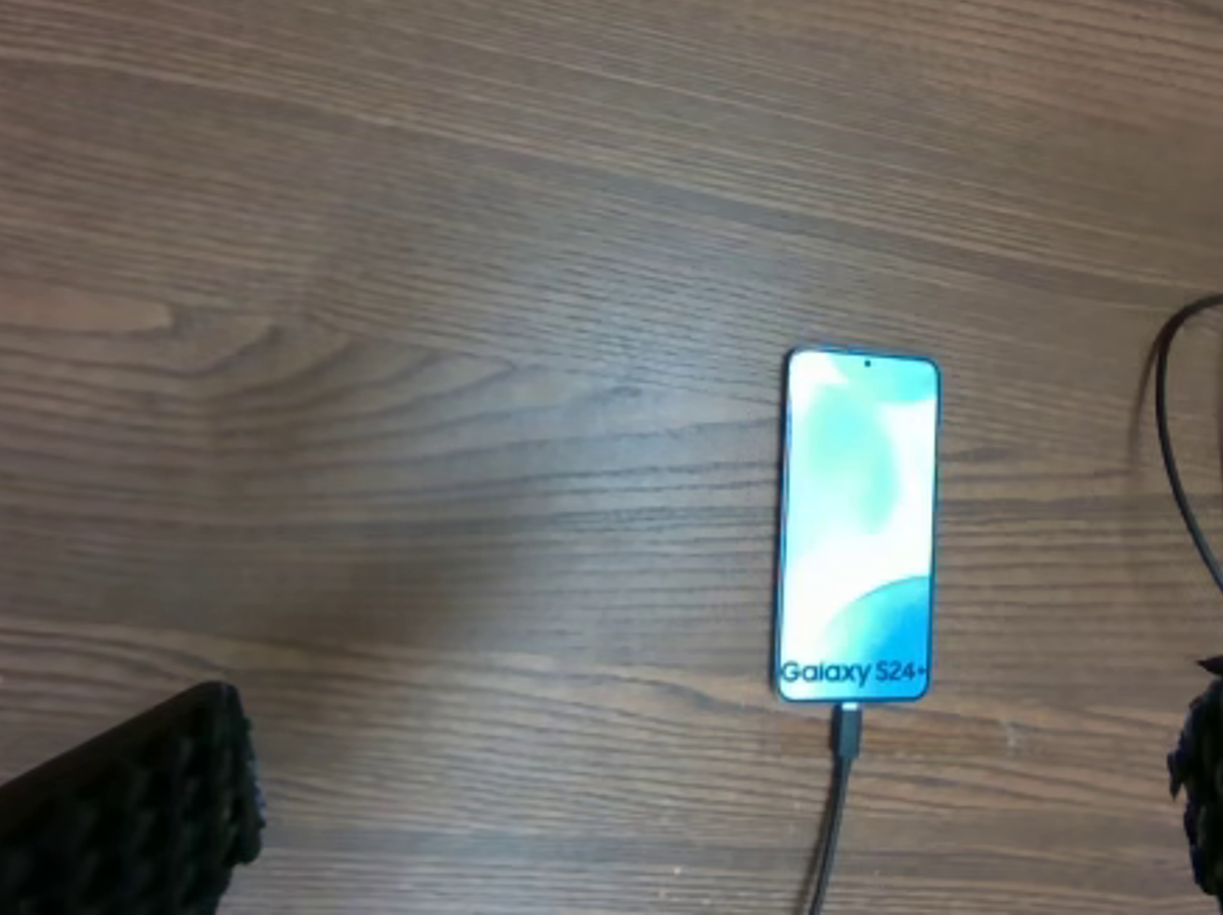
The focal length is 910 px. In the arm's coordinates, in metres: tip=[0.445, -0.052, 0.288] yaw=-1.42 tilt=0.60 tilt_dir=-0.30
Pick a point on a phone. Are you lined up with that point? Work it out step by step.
Phone: pixel (863, 395)
Going straight down, the gripper lands at: (486, 544)
Gap right in the image ≈ 0.166 m
Gap up in the image ≈ 0.067 m
Image right, in the arm's axes = (cos(yaw), sin(yaw)) = (cos(-1.42), sin(-1.42)) = (0.150, -0.989)
Image up, in the arm's axes = (-sin(yaw), cos(yaw)) = (0.989, 0.150)
Move = gap right * image right + gap up * image up = 0.166 * (0.150, -0.989) + 0.067 * (0.989, 0.150) = (0.091, -0.154) m
Goal = tip + move = (0.445, -0.052) + (0.091, -0.154) = (0.536, -0.206) m
Length of the move = sqrt(0.091^2 + (-0.154)^2) = 0.179 m
Lined up (within 0.02 m)? 0.179 >= 0.02, so no
